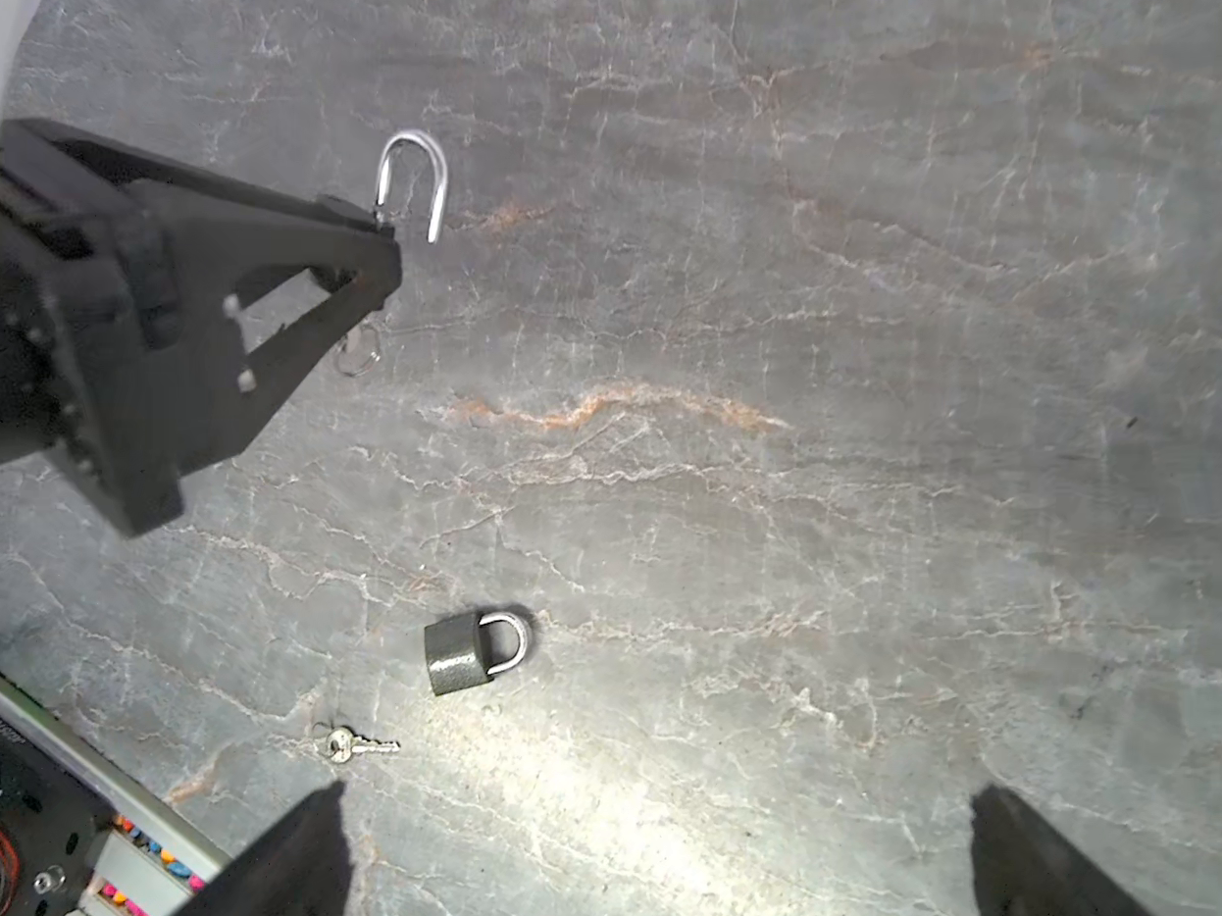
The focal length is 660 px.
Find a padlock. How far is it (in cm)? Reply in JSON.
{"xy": [461, 667], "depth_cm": 31.2}
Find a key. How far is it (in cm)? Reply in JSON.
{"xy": [343, 745], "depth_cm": 33.2}
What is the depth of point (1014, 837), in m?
0.082
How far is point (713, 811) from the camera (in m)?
0.290
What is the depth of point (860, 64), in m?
0.330
